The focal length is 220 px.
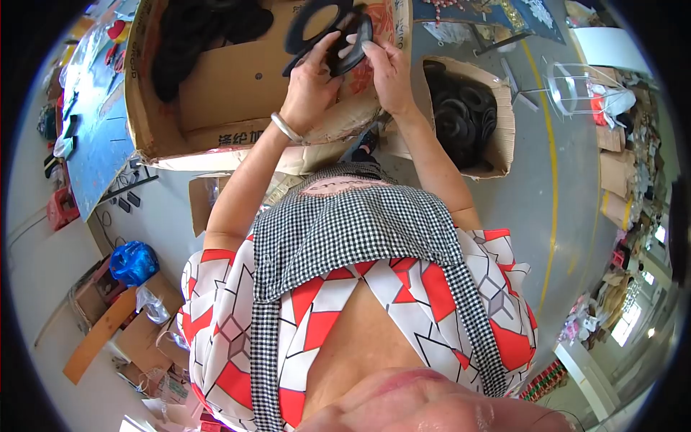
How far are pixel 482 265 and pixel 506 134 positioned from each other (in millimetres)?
746

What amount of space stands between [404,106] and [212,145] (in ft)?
1.61

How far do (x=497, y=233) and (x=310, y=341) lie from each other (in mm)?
264

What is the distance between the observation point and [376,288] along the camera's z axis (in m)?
0.18

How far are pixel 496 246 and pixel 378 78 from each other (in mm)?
255

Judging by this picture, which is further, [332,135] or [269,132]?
[332,135]

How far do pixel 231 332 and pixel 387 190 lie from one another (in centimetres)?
20.7

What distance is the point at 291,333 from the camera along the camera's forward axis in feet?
0.53

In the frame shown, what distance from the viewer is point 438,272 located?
0.18m

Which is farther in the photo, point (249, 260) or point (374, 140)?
point (374, 140)

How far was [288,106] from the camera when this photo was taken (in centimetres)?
25.2

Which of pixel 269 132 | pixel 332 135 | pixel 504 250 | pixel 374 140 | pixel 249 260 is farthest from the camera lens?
pixel 374 140

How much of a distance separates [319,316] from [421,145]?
25.6 centimetres

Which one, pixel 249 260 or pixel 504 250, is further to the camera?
pixel 504 250

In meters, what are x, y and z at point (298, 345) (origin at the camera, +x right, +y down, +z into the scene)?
(-0.038, 0.088, 0.154)

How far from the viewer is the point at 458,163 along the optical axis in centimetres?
72.6

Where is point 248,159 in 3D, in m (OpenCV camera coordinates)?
(-0.138, -0.100, 0.278)

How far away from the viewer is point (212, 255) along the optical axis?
0.23 meters

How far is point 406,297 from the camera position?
178mm

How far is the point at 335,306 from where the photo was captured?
0.17m

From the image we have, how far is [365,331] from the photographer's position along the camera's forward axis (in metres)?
0.17

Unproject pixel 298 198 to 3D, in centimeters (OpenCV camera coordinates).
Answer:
(-5.4, -3.7, 24.4)

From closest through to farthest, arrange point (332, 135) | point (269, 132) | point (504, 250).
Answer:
point (504, 250) < point (269, 132) < point (332, 135)
